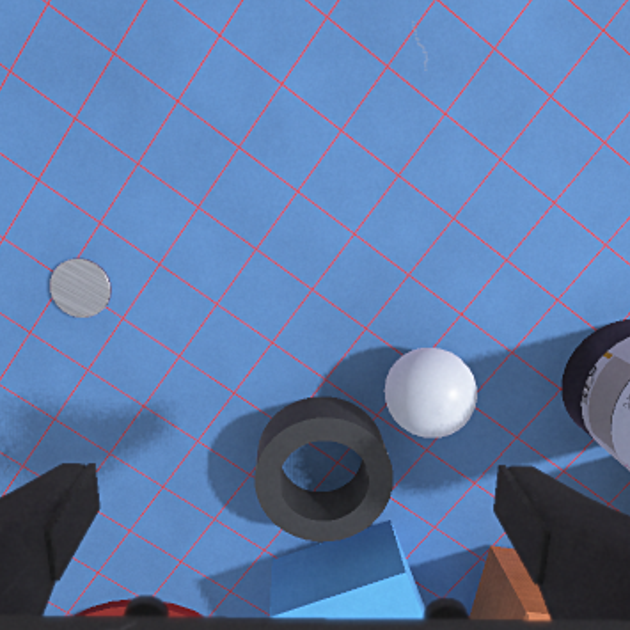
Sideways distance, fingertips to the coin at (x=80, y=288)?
Left: 76 millimetres
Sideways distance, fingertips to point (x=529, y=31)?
Right: 74 millimetres
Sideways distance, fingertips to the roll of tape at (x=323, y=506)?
Right: 11 millimetres
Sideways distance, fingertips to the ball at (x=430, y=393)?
Right: 43 millimetres
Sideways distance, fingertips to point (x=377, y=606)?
Right: 29 millimetres
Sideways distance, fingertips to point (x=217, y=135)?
Left: 27 millimetres
